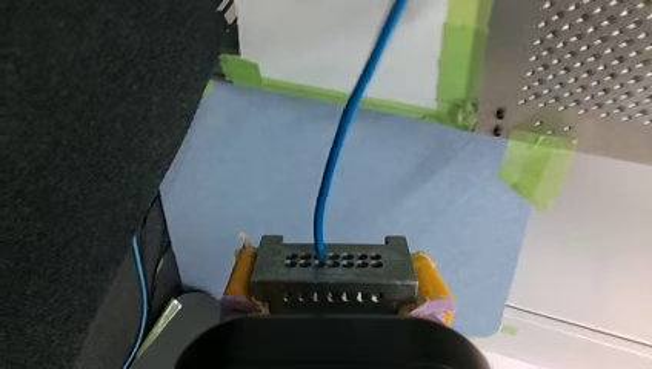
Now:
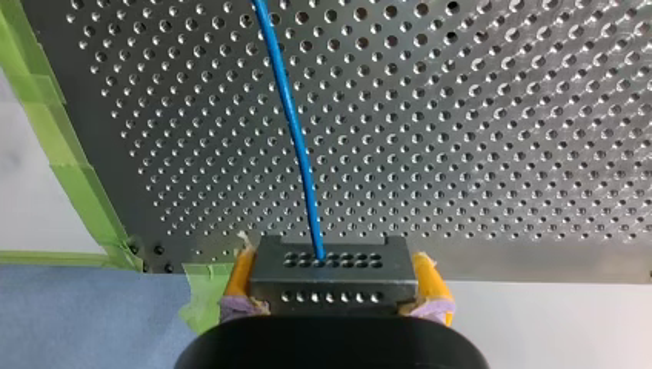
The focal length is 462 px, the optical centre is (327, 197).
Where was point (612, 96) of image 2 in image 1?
out of view
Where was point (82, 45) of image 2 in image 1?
out of view
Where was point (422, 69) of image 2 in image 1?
out of view
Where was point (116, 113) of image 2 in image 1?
out of view
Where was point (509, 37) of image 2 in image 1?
out of view
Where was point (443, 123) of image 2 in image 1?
out of view
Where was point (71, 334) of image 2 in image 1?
[347, 167]
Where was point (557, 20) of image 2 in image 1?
out of view
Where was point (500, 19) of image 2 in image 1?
out of view
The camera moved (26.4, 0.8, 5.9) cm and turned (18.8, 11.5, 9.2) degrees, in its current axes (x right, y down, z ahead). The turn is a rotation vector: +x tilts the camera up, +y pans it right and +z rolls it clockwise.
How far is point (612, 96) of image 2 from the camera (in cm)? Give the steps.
In image 1: out of view, so can't triangulate
Depth ≈ 33.0 cm
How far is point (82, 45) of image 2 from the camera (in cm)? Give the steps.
In image 1: out of view, so can't triangulate
Depth ≈ 35.4 cm
